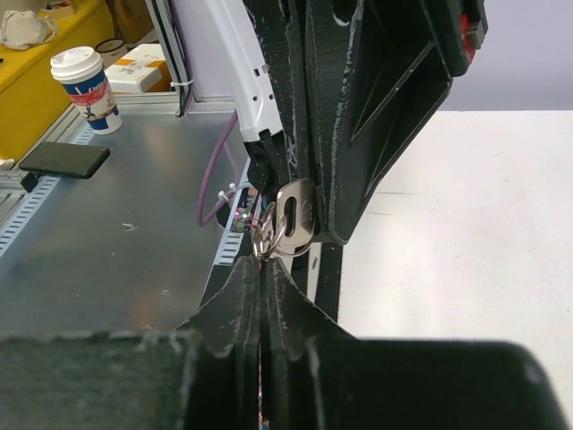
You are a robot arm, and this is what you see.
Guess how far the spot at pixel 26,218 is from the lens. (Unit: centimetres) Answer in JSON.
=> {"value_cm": 60.6}
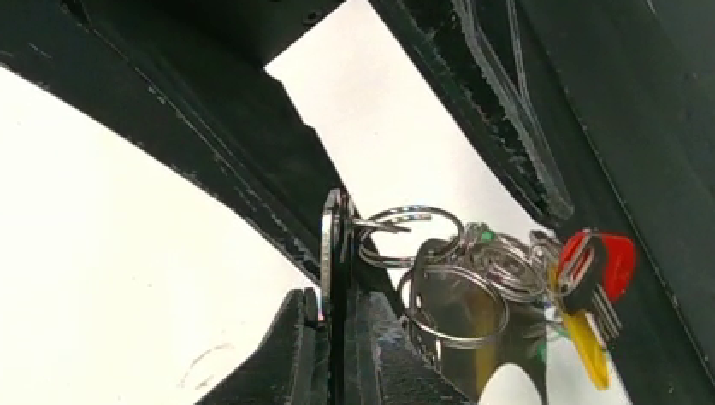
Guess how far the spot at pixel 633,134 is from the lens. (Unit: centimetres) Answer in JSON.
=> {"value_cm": 39.0}
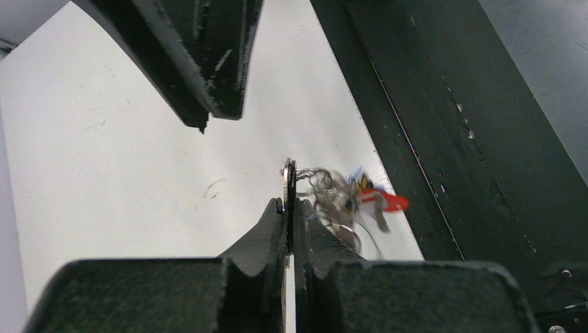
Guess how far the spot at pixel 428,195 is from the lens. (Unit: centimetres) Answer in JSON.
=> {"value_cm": 33.7}
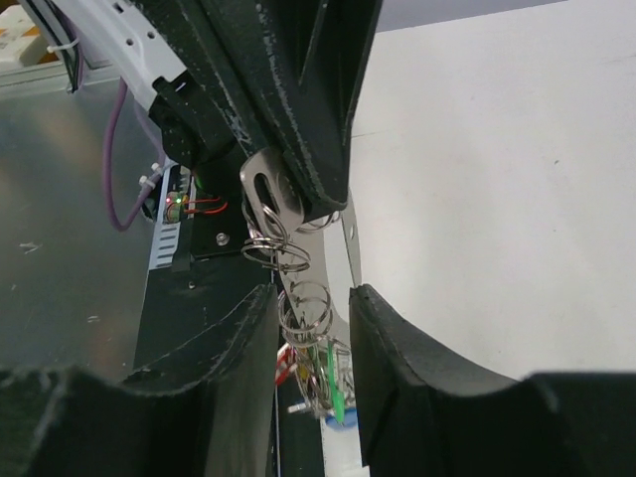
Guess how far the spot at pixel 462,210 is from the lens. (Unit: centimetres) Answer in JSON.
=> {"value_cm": 43.5}
